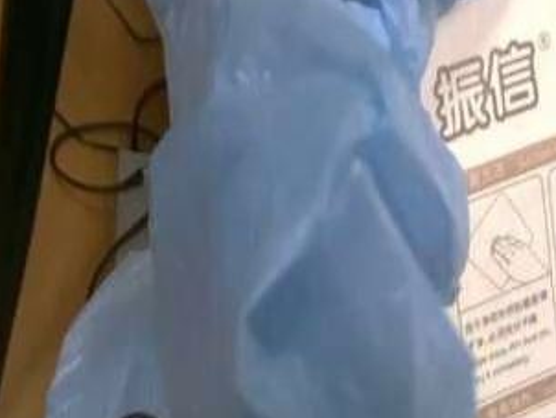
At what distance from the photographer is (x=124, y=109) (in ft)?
3.779

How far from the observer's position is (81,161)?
1070 millimetres

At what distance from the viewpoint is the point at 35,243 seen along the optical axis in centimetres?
97.0

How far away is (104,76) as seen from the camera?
3.835ft

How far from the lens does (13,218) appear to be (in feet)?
1.777

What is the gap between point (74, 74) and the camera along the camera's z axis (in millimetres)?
1141

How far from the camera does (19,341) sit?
89.4cm

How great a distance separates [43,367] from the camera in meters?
0.884

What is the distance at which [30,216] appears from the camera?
0.555 m
